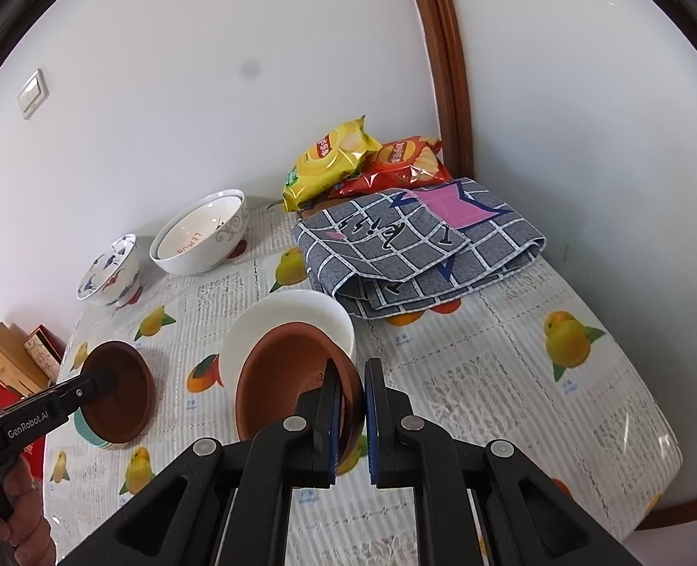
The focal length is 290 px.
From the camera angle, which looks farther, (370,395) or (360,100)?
(360,100)

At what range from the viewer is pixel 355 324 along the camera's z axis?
11.85 inches

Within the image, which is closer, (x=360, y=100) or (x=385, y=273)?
(x=385, y=273)

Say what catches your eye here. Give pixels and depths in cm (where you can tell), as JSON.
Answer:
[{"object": "checked cloth", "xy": [419, 250], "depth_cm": 31.9}, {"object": "white bowl", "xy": [296, 316]}, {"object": "blue plates", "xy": [88, 432]}, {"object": "brown bowl", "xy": [291, 387], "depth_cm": 12.3}]

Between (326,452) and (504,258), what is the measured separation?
27.1 cm

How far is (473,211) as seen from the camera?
13.10 inches

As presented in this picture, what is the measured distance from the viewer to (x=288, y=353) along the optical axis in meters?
0.12

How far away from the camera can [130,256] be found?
424 millimetres

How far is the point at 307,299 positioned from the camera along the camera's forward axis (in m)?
0.27

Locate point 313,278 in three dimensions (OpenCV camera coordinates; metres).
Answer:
(-0.039, -0.005, 0.329)

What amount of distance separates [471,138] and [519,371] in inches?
19.78

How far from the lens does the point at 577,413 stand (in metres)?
0.17

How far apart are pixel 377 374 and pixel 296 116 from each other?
0.53 meters

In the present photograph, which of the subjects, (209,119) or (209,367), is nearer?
(209,367)

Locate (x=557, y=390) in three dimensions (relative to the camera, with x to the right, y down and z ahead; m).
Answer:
(0.186, 0.094, 0.196)

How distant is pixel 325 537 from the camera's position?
0.16 m

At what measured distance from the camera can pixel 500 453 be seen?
0.06 m

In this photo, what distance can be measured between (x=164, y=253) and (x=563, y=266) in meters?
0.70
